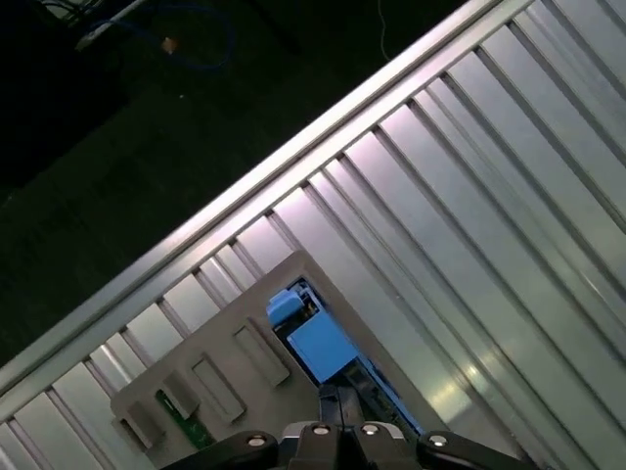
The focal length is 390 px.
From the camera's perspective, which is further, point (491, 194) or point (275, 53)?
point (275, 53)

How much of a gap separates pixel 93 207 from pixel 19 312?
0.372 metres

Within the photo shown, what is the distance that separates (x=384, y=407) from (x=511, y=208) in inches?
9.39

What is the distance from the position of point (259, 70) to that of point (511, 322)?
105.3cm

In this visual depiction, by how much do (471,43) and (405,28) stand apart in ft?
3.157

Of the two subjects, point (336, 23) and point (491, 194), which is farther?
point (336, 23)

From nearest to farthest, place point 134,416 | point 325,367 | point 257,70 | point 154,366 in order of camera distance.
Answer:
point 325,367 → point 134,416 → point 154,366 → point 257,70

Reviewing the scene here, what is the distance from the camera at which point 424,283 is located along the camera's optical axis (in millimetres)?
333

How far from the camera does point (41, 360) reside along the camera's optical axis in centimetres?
32.5

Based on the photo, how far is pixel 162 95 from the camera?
1137mm

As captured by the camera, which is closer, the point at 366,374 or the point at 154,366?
the point at 366,374

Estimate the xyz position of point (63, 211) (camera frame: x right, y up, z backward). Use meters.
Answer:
(-0.727, 0.081, -1.112)

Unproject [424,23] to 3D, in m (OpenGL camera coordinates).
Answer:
(0.342, 0.662, -1.176)

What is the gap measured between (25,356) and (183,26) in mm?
1121

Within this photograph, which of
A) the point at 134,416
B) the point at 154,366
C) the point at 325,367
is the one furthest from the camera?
the point at 154,366

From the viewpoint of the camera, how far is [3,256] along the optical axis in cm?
110.5

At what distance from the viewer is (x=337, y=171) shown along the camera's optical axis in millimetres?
337

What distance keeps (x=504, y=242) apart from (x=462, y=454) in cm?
27.6

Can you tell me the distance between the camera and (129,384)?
1.043 feet

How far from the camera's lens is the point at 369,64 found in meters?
1.158

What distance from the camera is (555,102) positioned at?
1.121 feet

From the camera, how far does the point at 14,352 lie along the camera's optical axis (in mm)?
1106

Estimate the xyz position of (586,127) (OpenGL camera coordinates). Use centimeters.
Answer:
(24.3, 10.0, -34.1)
